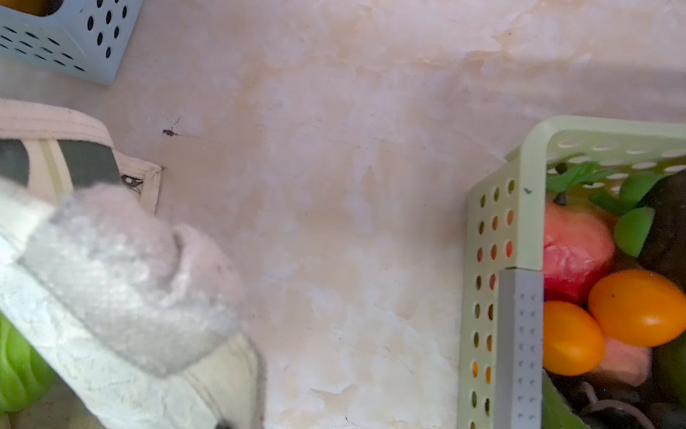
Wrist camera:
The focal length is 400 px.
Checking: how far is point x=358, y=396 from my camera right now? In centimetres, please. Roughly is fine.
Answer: 25cm
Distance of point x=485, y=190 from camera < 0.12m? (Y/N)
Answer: N
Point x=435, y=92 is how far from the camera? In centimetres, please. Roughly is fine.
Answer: 29cm
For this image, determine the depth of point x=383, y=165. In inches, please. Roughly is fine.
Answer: 11in
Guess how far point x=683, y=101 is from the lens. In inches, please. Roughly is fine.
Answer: 13in
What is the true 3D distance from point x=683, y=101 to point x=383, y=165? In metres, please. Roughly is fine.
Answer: 0.19m
